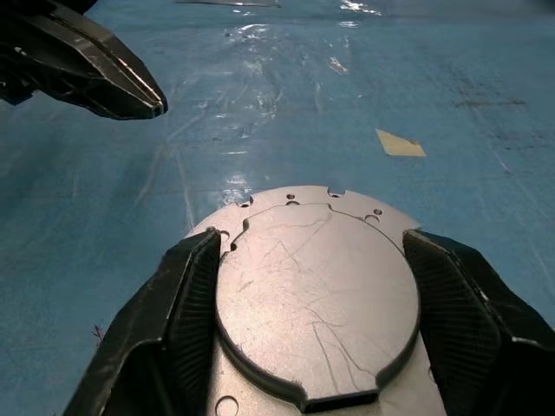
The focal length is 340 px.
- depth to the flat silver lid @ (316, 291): 8.5cm.
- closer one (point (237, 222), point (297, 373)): Point (297, 373).
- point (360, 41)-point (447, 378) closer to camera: Point (447, 378).
